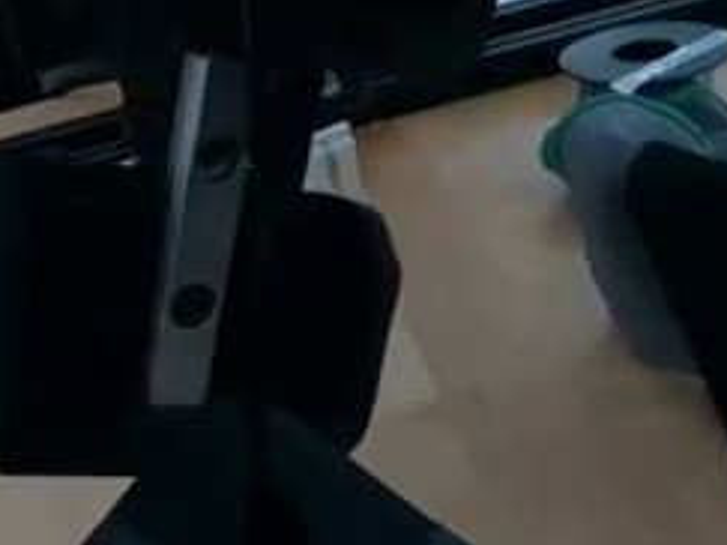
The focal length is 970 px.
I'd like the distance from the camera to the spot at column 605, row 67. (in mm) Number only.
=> 445
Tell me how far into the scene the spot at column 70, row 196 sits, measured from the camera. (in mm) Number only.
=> 125
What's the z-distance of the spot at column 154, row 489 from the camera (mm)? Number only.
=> 78
